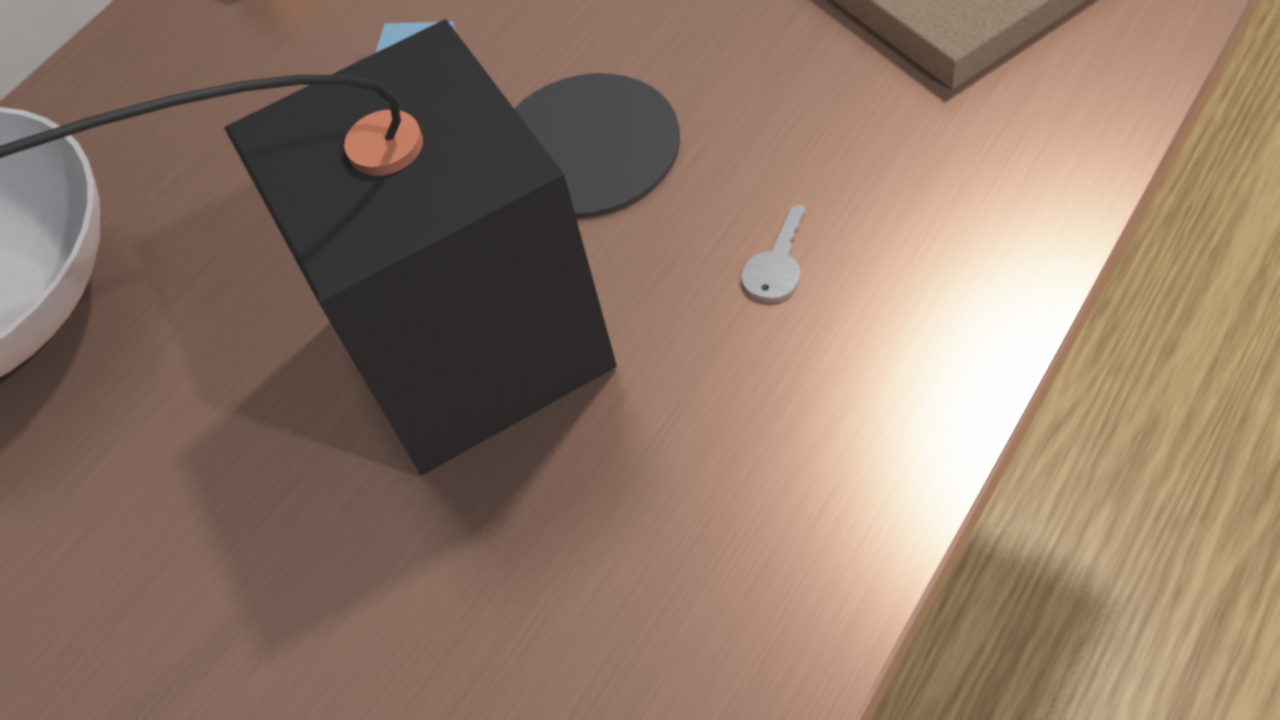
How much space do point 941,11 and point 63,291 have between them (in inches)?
18.18

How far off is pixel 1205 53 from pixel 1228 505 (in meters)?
0.69

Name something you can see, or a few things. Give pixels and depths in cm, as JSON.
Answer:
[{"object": "coaster", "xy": [604, 137], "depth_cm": 67.0}]

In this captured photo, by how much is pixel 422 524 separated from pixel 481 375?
75mm

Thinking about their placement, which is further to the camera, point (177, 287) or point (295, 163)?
point (177, 287)

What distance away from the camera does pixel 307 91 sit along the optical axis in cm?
52.2

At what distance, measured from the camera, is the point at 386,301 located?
48.0cm

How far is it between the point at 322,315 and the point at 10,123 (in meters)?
0.20

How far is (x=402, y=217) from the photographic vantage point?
47.7 cm

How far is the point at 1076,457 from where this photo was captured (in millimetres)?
1262

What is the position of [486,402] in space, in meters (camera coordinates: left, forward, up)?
(0.068, 0.559, -0.019)

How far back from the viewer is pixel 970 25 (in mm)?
656

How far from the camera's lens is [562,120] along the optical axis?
0.68 m

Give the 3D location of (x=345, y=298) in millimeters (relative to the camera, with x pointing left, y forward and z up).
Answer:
(109, 467, 23)

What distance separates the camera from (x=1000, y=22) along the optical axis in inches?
25.75

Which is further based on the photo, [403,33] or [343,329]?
[403,33]

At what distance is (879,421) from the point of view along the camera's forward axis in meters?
0.56
